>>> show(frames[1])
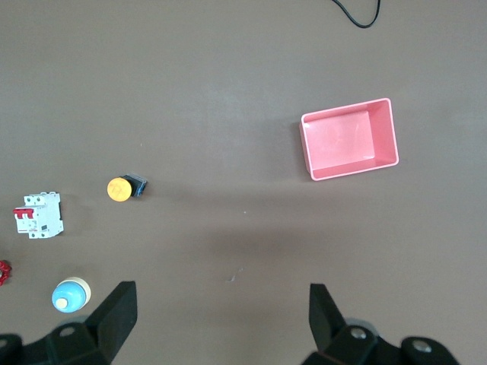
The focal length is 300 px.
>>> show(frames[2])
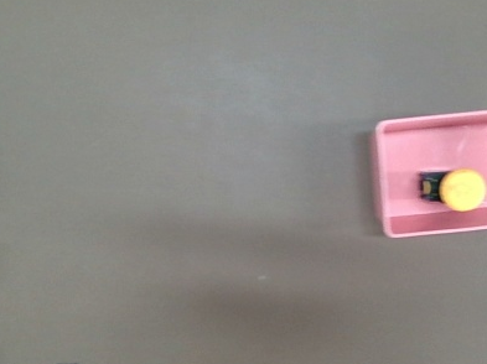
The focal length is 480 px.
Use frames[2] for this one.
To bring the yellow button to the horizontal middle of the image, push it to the left.
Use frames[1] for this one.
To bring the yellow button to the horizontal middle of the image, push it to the right.
